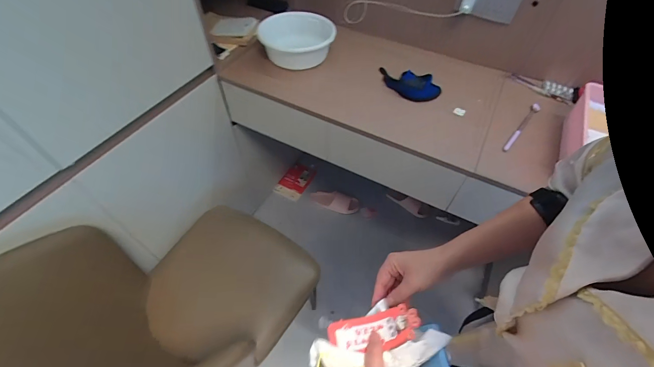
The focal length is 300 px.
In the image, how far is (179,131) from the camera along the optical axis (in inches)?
43.83

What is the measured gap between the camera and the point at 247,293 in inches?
36.20

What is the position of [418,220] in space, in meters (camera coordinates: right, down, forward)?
(0.479, 0.194, 1.568)

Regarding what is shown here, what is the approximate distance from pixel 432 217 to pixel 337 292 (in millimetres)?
627

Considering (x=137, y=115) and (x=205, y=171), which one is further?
(x=205, y=171)

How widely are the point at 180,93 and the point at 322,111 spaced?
43.4 centimetres

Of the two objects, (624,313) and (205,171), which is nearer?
(624,313)

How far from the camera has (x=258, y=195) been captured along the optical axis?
1520 millimetres

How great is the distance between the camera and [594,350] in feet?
0.60

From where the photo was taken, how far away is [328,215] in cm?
157.9

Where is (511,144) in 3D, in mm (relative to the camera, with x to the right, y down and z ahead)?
(479, -102, 775)

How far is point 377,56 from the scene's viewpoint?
102.9 cm

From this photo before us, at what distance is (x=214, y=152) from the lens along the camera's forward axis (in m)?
1.23

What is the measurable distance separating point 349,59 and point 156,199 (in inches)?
40.28

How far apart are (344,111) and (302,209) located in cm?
74.5

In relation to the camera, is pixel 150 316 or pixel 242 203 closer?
pixel 150 316

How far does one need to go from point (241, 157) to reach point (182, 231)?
20.99 inches

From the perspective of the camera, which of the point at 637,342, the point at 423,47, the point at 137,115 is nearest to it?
the point at 637,342

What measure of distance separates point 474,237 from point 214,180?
119.2 cm

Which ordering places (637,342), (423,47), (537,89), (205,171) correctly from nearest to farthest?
(637,342) → (537,89) → (423,47) → (205,171)

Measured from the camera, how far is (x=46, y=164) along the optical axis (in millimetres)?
614

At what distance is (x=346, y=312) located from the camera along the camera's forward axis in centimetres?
148.3

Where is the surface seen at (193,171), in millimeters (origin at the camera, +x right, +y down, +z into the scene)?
(-578, -53, 1295)
